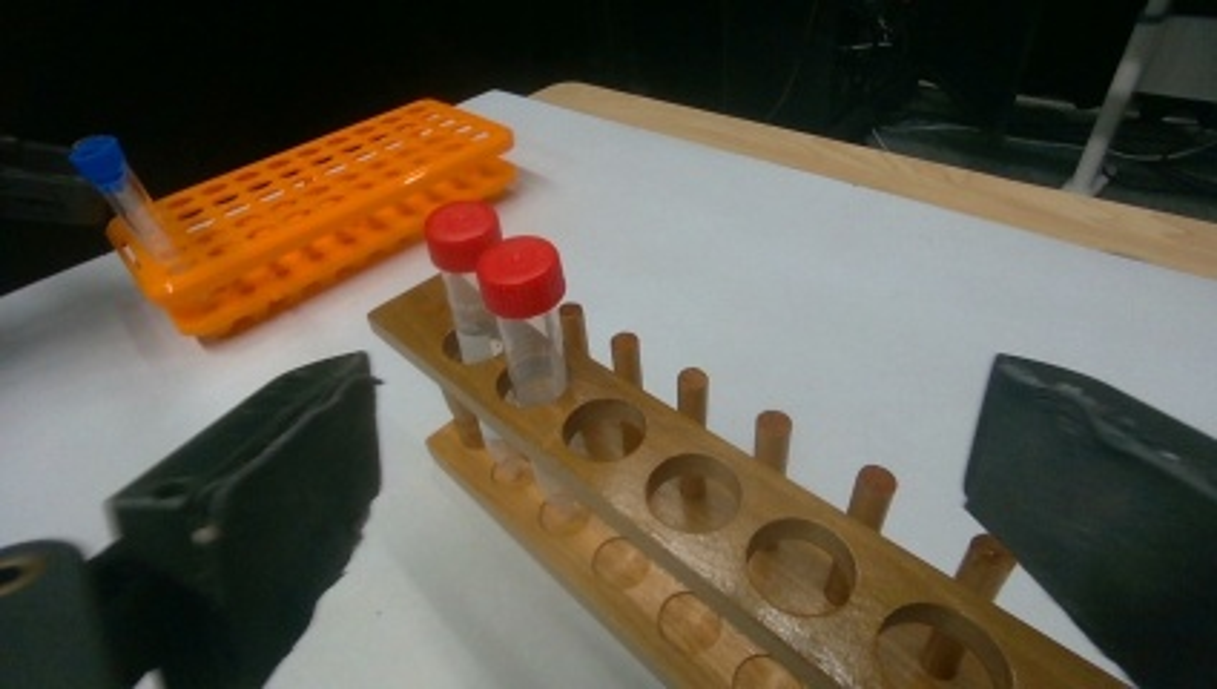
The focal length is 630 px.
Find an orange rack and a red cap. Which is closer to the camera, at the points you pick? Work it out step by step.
Orange rack: at (276, 228), depth ≈ 36.5 cm
Red cap: at (520, 279), depth ≈ 14.5 cm
Comparison: 14.5 < 36.5
Answer: red cap
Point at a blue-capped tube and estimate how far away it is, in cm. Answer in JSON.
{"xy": [99, 159], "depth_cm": 29.1}
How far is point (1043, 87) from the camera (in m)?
1.788
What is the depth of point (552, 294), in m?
0.151
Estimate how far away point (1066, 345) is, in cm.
28.5
